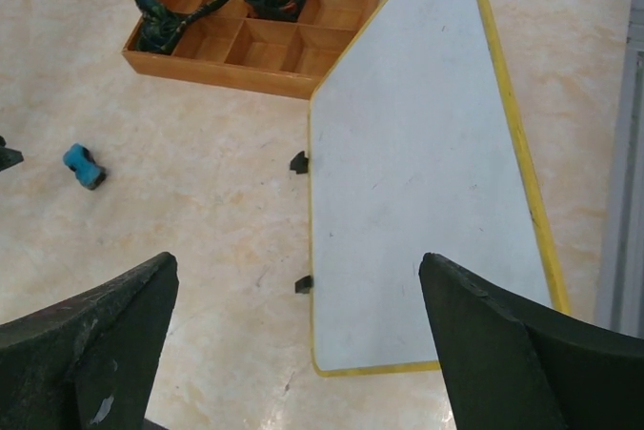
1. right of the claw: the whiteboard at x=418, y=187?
yes
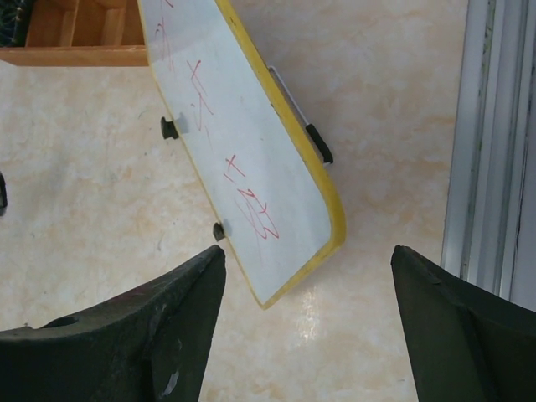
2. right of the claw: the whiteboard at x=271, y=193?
no
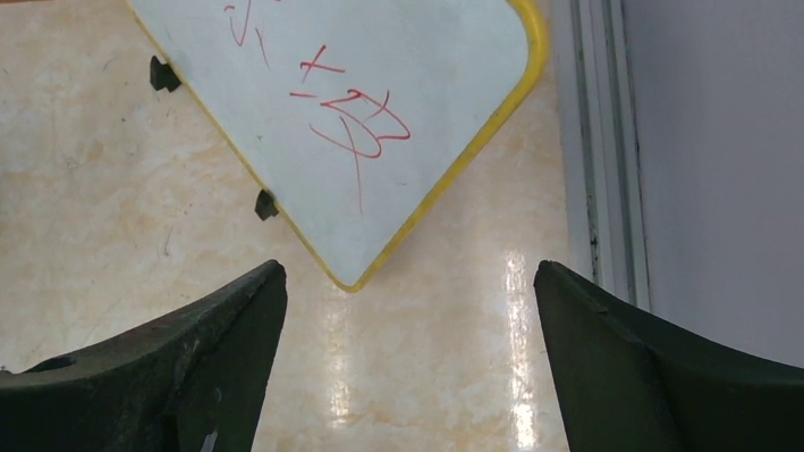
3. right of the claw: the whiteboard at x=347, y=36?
no
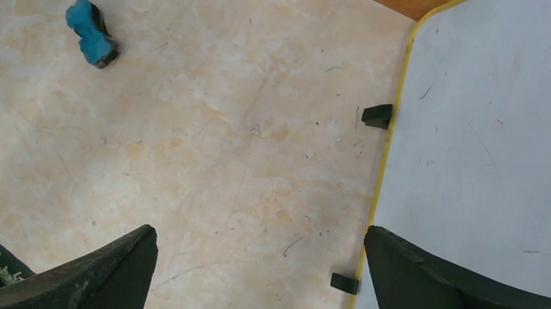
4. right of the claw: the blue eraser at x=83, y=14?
no
